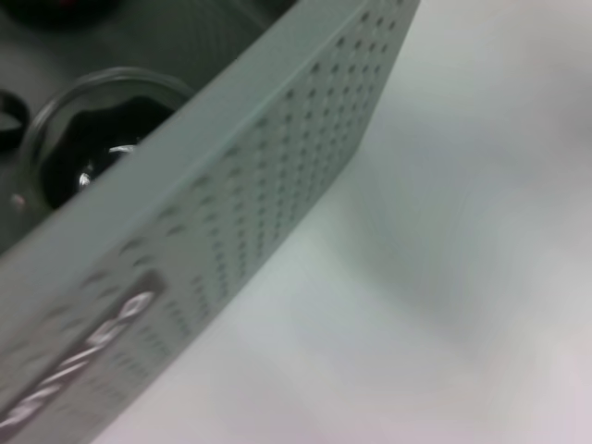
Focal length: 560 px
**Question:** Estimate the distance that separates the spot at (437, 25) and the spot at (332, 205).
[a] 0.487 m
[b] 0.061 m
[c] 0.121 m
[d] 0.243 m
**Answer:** c

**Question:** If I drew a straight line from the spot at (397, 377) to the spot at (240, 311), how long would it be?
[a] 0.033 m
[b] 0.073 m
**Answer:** b

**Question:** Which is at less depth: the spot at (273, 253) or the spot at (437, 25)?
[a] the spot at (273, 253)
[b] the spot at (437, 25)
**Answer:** a

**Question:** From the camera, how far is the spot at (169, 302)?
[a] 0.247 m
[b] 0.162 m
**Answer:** b

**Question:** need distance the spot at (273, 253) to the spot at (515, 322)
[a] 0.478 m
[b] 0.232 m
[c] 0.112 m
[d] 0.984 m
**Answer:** c

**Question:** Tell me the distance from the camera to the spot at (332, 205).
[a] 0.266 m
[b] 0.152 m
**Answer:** a

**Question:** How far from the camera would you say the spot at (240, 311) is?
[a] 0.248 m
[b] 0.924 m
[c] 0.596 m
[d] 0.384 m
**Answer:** a

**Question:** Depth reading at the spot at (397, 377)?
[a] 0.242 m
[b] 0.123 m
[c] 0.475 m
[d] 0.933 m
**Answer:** a

